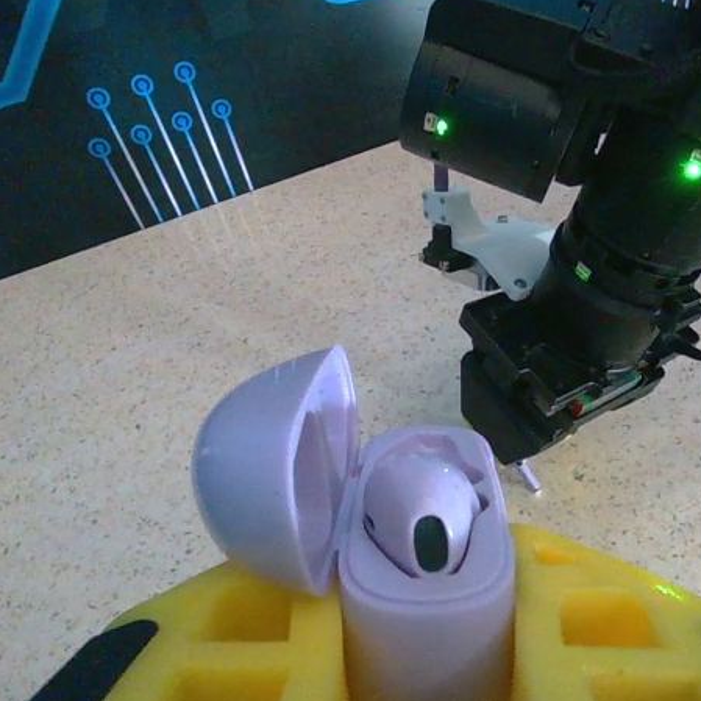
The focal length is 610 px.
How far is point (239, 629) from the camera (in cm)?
6.7
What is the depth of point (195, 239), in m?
0.562
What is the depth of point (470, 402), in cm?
30.8
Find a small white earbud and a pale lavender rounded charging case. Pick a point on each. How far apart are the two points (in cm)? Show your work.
Small white earbud: at (420, 500), depth ≈ 6.5 cm
Pale lavender rounded charging case: at (283, 467), depth ≈ 6.2 cm
Offset across the image ≈ 1.5 cm
Depth offset = 6.5 - 6.2 = 0.3 cm
Distance = √(offset across the image² + depth offset²) = √(1.5² + 0.3²) = 1.5 cm
